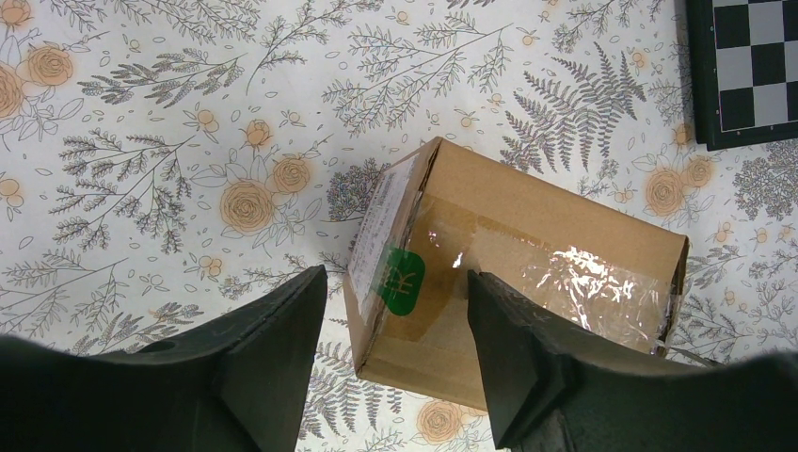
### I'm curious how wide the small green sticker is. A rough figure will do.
~15 mm

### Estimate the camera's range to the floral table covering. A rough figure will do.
~297 mm

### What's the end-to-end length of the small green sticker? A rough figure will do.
~22 mm

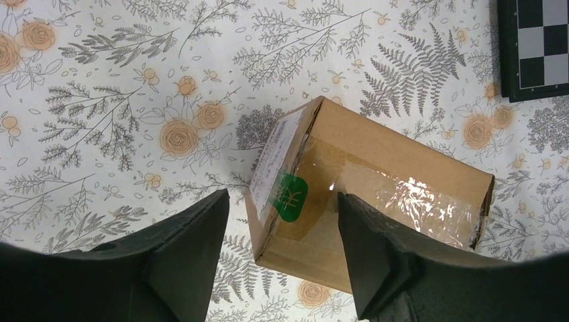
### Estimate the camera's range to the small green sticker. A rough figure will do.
~145 mm

